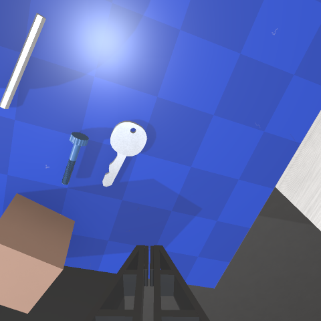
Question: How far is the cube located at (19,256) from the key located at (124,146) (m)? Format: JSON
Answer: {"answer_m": 0.095}

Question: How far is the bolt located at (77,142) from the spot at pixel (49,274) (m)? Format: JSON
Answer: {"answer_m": 0.087}

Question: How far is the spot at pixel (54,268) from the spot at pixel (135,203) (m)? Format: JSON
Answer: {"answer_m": 0.075}

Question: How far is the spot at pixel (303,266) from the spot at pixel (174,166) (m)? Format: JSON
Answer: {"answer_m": 1.575}

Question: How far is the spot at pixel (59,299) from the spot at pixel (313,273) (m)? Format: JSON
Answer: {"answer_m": 1.458}

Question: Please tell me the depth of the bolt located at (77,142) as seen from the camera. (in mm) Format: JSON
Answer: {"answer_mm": 169}

